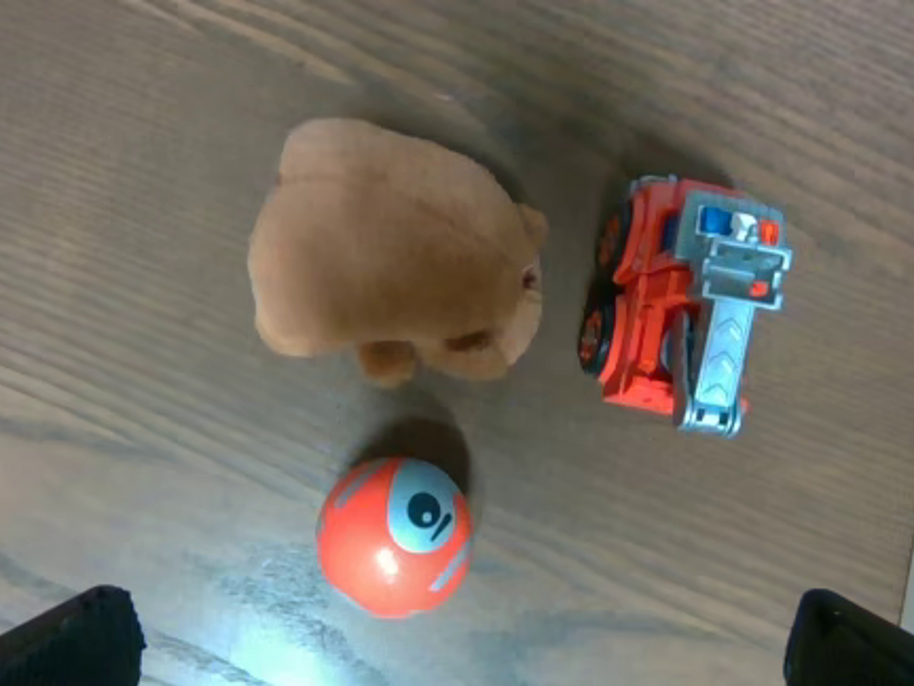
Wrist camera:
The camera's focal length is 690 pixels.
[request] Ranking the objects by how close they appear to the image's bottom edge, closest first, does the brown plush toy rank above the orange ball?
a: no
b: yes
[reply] a
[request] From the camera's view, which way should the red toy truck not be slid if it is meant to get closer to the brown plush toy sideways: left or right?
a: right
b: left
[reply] a
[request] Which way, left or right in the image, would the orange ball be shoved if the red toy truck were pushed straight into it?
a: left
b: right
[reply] a
